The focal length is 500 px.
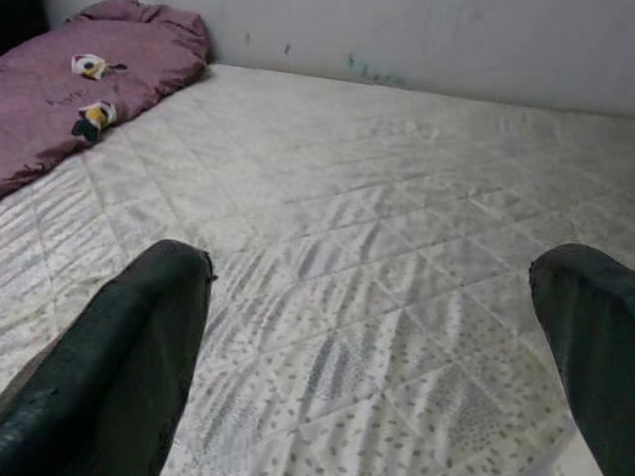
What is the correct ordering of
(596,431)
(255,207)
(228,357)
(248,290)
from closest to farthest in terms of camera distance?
(596,431)
(228,357)
(248,290)
(255,207)

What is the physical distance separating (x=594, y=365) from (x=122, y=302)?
0.075 meters

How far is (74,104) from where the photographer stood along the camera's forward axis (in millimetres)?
1064

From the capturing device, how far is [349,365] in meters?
0.540

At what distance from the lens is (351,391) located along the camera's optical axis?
1.683 ft

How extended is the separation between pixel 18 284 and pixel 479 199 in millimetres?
706

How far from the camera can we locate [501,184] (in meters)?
0.893

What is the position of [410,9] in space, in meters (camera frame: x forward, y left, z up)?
(1.231, -0.235, 0.580)

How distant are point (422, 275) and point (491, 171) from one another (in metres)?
0.373

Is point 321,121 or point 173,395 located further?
point 321,121

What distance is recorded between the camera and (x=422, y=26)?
4.077 ft

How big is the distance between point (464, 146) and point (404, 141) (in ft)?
0.418

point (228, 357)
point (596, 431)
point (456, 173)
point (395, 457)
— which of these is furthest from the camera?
point (456, 173)

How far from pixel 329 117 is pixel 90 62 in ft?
2.071

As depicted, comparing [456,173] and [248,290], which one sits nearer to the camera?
[248,290]

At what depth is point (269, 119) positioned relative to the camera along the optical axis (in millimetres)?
1101

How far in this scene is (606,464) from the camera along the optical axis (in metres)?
0.078

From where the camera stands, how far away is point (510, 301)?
24.98 inches

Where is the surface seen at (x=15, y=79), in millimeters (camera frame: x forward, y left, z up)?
(1172, 707, 371)

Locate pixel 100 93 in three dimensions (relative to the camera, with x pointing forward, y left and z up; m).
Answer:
(1.120, 0.487, 0.326)

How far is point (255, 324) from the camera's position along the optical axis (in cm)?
58.8

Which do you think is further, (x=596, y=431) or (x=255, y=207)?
(x=255, y=207)

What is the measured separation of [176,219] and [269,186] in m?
0.173
